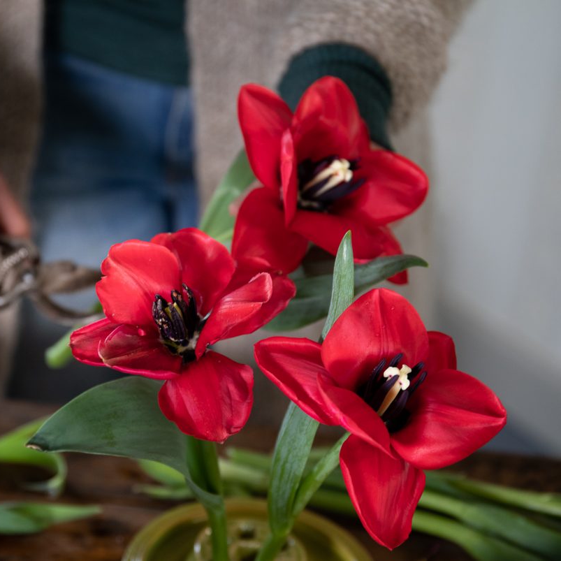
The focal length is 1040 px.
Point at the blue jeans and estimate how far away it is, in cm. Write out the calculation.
Location: (102, 192)
Edges: (42, 399), (135, 78)
Size in the image = √((135 − 42)² + (399 − 78)²) = 334 px
True size ≈ 29.7 cm
Depth = focal length × true size ÷ size in the image = 1040 × 29.7 ÷ 334 = 92.5 cm
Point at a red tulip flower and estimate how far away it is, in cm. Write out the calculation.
Location: (385, 403)
Edges: (334, 325), (428, 468)
Size in the image = √((428 − 334)² + (468 − 325)²) = 171 px
True size ≈ 7.0 cm
Depth = focal length × true size ÷ size in the image = 1040 × 7.0 ÷ 171 = 42.6 cm
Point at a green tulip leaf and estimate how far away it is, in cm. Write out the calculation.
Location: (120, 429)
Edges: (57, 411), (220, 499)
Size in the image = √((220 − 57)² + (499 − 411)²) = 185 px
True size ≈ 7.9 cm
Depth = focal length × true size ÷ size in the image = 1040 × 7.9 ÷ 185 = 44.4 cm
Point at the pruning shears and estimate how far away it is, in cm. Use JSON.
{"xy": [22, 282], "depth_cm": 63.7}
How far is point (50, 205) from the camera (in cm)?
94.1
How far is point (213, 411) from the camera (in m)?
0.42
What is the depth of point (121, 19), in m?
0.85
